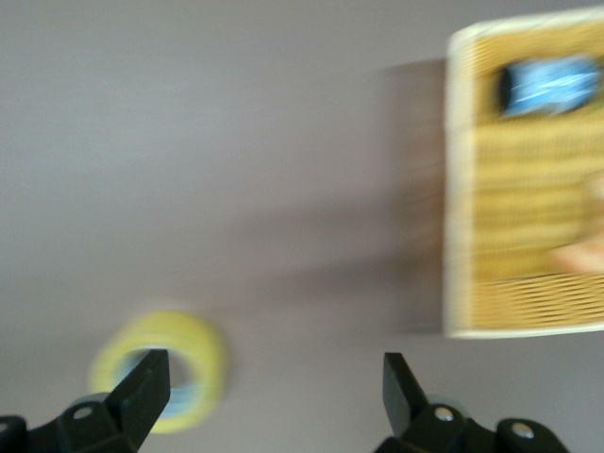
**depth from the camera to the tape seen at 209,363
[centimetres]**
36.7 cm

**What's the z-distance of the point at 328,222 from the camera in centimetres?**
37.8 cm

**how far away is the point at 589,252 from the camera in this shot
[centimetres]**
38.5 cm

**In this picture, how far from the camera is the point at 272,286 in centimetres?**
38.7 cm

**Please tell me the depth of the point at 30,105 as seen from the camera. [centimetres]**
33.7 cm

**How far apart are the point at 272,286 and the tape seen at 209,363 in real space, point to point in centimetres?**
9.9 cm

